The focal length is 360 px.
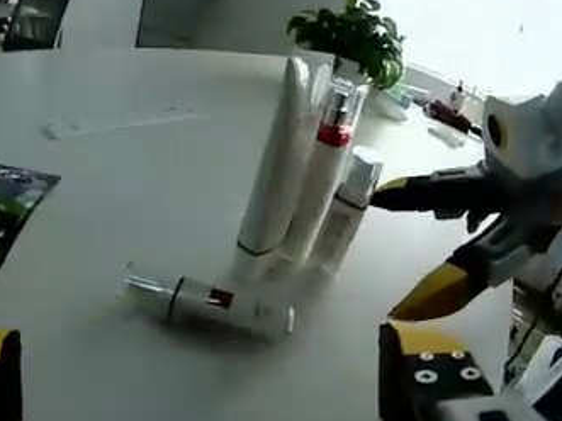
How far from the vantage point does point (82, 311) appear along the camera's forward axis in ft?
0.70

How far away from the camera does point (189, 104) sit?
0.64 meters

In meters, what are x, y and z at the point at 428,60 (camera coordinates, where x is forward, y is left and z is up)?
(2.225, -1.095, 0.998)

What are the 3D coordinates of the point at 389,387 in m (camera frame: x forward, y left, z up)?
(0.089, -0.032, -0.049)

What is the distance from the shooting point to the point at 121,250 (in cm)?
27.5

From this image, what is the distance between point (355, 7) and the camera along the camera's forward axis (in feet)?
3.25

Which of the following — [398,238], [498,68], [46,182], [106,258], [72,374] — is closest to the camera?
[72,374]

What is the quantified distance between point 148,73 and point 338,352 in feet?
2.48

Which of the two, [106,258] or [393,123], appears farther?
[393,123]

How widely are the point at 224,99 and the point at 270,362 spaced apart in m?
0.61

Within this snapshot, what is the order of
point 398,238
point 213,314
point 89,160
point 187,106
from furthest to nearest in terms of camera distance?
1. point 187,106
2. point 398,238
3. point 89,160
4. point 213,314

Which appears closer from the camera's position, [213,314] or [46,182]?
[213,314]

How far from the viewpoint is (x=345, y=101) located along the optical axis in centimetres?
27.4

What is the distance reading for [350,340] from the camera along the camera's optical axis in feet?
0.89

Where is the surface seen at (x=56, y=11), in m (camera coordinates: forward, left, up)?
(1.506, 1.239, 1.133)

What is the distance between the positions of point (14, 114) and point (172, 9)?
10.088 feet

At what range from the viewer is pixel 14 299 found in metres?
0.19

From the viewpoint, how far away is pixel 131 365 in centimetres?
19.5

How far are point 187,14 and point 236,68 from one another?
2.33 meters

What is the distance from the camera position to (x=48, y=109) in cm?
45.7

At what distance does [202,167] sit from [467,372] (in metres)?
0.40

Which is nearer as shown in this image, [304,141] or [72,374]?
[72,374]

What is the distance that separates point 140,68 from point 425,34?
2.15 meters
